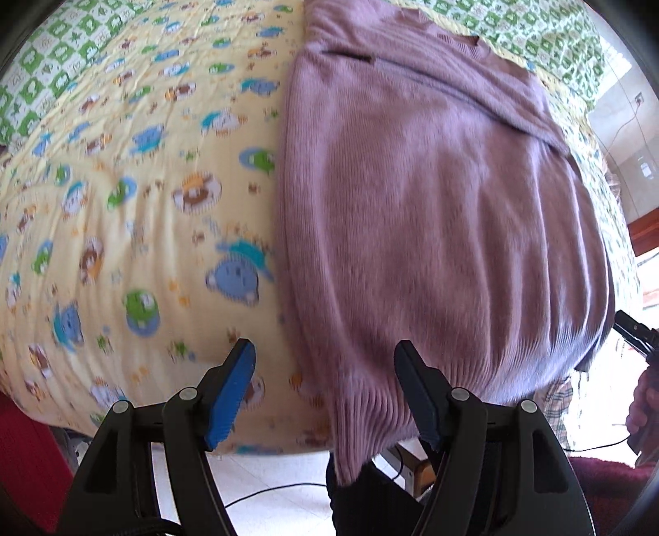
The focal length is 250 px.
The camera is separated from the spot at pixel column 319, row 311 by 0.12 m.
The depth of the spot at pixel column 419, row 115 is 0.19 m.
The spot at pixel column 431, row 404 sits 0.07 m from the camera.
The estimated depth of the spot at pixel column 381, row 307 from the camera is 0.13 m.
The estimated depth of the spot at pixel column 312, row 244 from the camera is 0.13 m.
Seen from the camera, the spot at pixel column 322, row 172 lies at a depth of 0.15 m.
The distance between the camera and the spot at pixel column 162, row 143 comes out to 0.15 m.
